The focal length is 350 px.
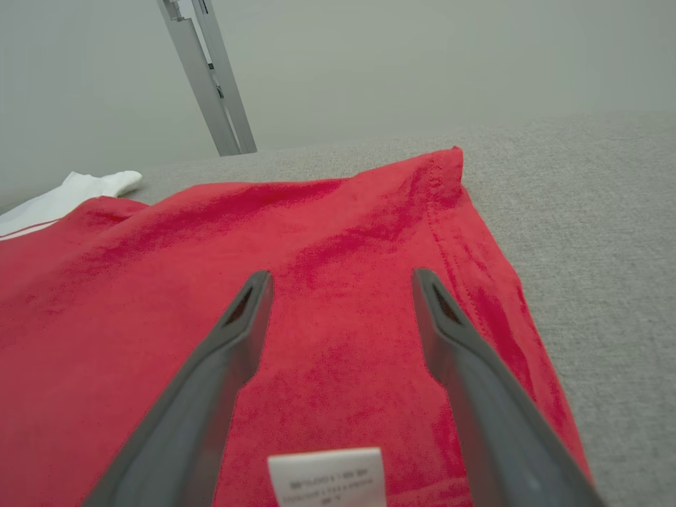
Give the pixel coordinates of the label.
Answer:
[327, 475]

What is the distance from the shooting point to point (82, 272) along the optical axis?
20.0cm

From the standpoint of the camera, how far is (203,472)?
0.197ft

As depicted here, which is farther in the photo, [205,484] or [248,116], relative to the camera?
[248,116]

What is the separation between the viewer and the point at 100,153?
2.218 ft

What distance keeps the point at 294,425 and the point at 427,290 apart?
68mm

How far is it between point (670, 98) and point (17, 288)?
870 millimetres

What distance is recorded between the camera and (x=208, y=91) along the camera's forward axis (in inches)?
23.40

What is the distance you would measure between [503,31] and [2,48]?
2.705 ft

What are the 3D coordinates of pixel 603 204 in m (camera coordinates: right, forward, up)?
(0.151, 0.198, 0.028)

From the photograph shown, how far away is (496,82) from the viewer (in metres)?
0.560

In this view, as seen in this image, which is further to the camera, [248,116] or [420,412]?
[248,116]

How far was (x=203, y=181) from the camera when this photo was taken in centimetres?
29.5

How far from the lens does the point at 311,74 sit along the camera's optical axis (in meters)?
0.569

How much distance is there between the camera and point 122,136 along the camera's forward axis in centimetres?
65.2

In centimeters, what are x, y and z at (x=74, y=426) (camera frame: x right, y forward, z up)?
(-10.9, 13.7, -7.1)

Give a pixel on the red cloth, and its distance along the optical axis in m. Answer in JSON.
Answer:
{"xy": [91, 338], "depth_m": 0.170}

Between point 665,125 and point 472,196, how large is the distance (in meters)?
0.193

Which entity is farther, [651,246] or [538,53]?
[538,53]
